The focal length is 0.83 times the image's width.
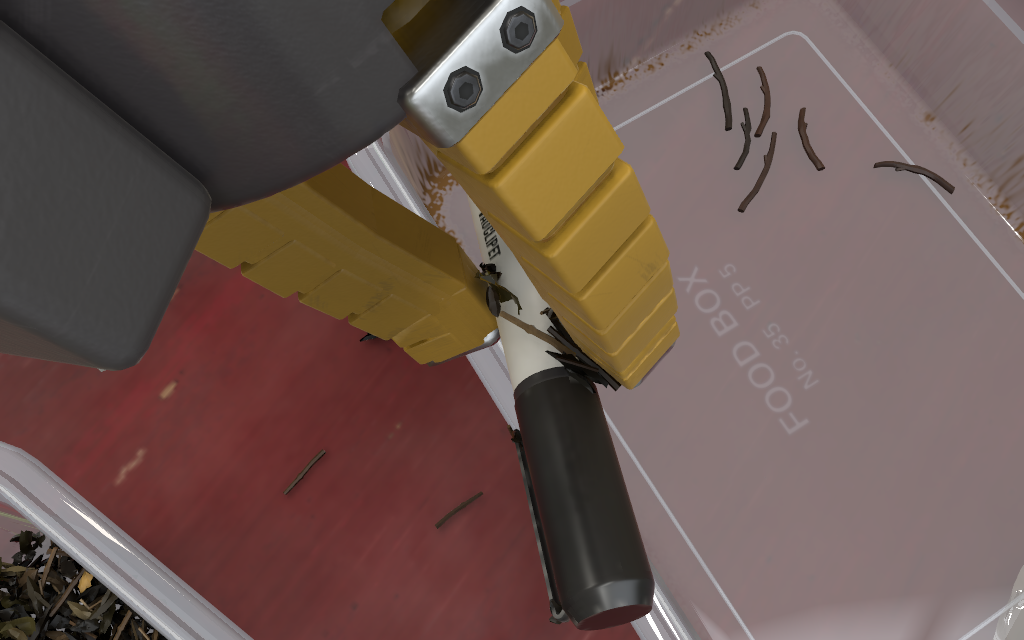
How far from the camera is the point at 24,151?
0.236ft

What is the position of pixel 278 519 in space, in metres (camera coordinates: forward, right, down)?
(0.288, -0.079, 0.067)

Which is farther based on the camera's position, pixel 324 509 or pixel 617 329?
pixel 324 509

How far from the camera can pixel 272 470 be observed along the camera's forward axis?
29.2 centimetres

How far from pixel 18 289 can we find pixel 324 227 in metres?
0.084

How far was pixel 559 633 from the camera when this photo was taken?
27.7 cm

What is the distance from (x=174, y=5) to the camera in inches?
2.91

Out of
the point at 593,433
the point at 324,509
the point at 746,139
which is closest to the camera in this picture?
the point at 593,433

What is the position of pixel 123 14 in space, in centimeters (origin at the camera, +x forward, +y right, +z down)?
(7.4, -3.4, -2.6)

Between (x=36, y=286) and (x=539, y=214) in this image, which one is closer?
(x=36, y=286)

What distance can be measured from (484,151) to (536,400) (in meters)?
0.085

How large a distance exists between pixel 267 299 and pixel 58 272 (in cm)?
24.1

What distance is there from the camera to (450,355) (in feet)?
0.651

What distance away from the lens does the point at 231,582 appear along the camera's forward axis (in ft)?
0.923

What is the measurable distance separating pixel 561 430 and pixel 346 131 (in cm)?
9.3

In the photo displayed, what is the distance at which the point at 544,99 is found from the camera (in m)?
0.098

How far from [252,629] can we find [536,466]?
157mm

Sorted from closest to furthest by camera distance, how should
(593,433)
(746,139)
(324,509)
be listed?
1. (593,433)
2. (324,509)
3. (746,139)

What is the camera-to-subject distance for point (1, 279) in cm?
7.1

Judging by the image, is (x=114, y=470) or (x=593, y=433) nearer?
(x=593, y=433)

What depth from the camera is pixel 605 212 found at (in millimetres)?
115

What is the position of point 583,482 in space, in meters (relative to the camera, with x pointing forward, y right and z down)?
(0.162, 0.014, 0.031)

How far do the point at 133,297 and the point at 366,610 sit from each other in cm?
22.0
